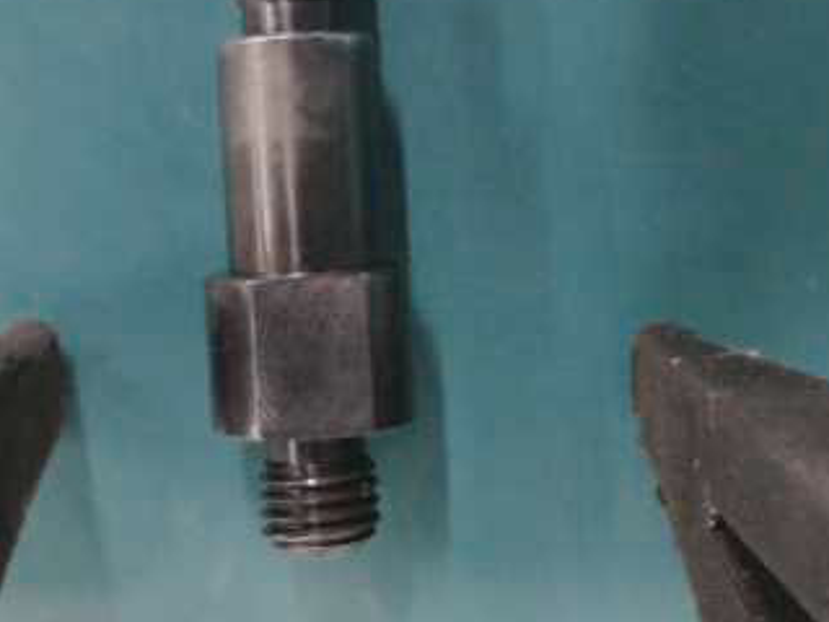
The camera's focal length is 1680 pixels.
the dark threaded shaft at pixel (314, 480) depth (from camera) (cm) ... 16.1
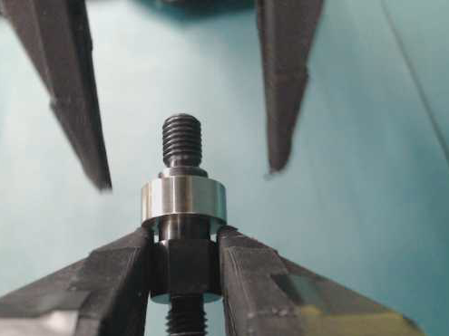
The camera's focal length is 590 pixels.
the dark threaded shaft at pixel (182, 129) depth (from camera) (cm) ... 16.7
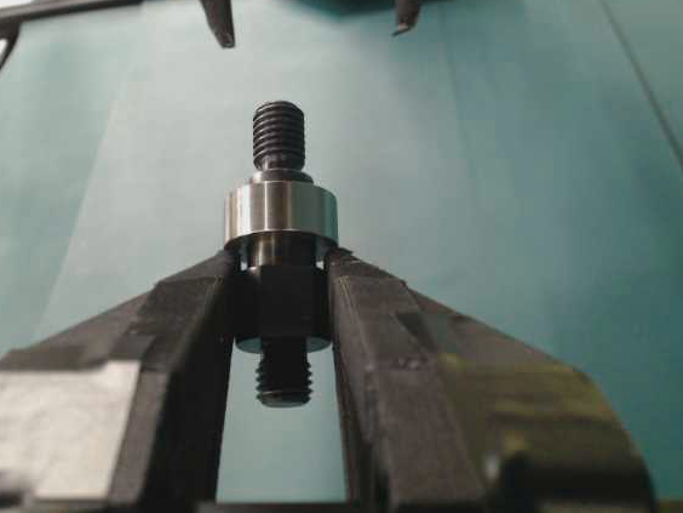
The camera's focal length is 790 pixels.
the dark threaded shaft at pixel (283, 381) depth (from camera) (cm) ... 15.8
